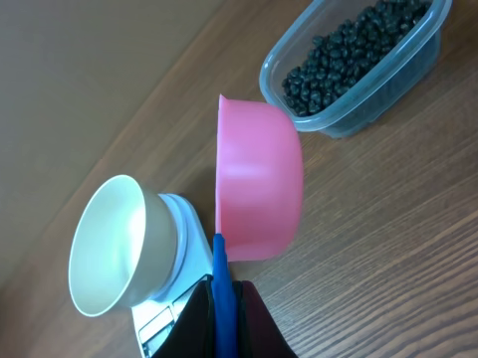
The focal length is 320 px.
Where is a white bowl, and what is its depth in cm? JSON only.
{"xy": [124, 240], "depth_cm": 45.1}
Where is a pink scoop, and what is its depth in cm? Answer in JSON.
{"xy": [260, 159], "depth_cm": 12.3}
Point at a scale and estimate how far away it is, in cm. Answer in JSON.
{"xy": [157, 311], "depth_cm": 39.9}
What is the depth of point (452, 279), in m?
0.234
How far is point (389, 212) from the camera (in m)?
0.277
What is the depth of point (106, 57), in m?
0.563
